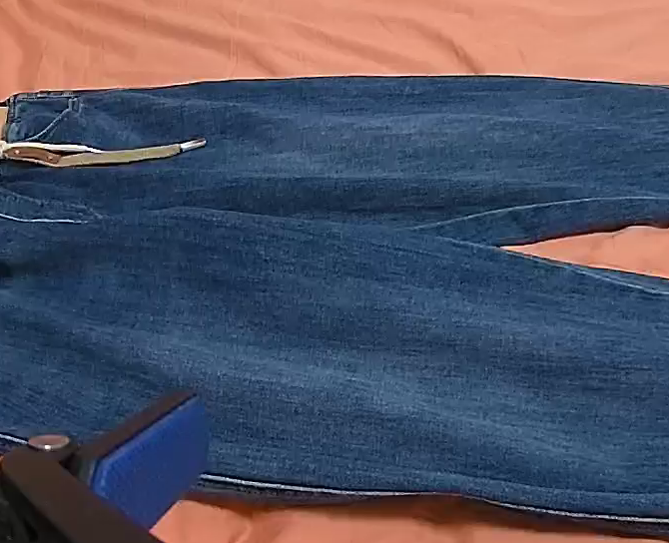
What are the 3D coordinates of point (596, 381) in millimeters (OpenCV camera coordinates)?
(152, 67, 412)

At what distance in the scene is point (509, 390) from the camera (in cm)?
42.4

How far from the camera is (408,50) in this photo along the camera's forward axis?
2.320 feet

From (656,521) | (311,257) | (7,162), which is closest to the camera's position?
(656,521)

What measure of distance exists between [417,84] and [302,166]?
0.152 meters

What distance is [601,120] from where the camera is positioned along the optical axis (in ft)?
1.973

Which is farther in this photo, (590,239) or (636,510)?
(590,239)

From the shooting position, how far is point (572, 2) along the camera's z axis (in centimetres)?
77.0

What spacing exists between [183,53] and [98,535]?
28.46 inches

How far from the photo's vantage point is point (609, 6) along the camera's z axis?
2.502 feet

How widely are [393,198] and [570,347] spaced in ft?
0.601

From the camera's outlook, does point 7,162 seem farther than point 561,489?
Yes

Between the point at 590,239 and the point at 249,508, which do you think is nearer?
the point at 249,508

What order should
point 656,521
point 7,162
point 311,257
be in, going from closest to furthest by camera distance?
point 656,521 < point 311,257 < point 7,162

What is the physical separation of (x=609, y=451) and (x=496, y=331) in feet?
0.325

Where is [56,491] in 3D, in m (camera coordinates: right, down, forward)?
(-0.035, 0.027, 0.084)

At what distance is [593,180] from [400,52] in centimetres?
25.8

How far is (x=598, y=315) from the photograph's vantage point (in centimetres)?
44.5

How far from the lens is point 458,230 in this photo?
1.724ft

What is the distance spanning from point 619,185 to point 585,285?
0.407 feet

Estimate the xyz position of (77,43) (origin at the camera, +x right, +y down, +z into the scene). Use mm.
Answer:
(-302, -252, 785)

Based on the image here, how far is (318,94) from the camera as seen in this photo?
0.652 metres

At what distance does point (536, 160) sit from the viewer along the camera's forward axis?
564 mm
